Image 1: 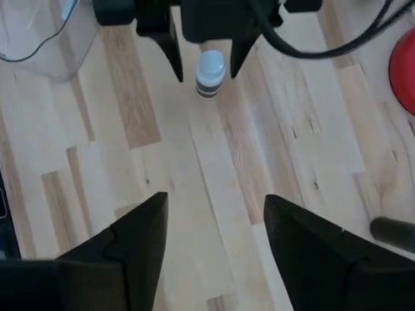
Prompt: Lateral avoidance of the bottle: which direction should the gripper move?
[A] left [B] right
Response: A

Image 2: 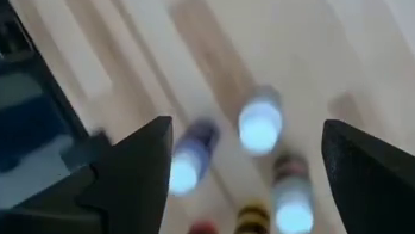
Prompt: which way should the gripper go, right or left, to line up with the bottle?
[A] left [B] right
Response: B

